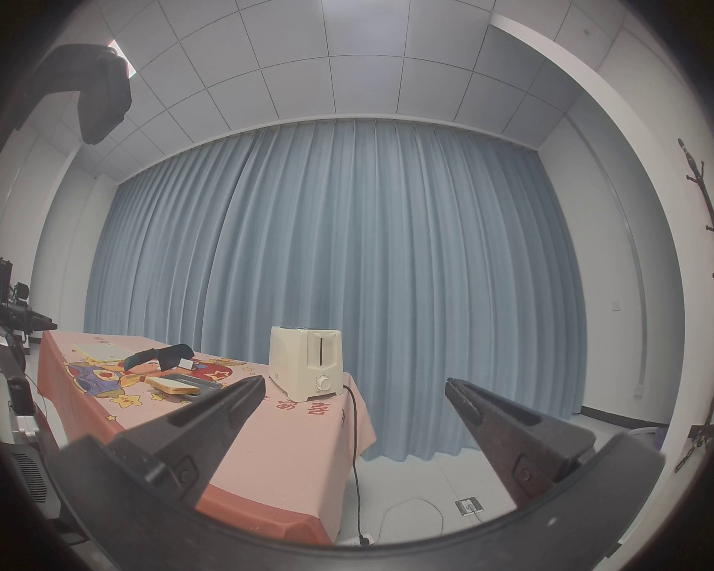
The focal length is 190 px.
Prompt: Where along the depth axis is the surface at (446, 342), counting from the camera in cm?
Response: It's about 104.0 centimeters away.

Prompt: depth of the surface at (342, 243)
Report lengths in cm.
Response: I'd estimate 121.6 centimeters.

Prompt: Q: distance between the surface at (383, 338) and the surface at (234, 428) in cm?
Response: I'd say 108.9 centimeters.

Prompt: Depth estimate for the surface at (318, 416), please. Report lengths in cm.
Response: Maybe 31.5 centimeters.

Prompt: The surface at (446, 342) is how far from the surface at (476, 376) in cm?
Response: That's roughly 28.7 centimeters.

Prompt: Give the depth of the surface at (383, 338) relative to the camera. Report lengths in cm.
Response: Approximately 110.5 centimeters.

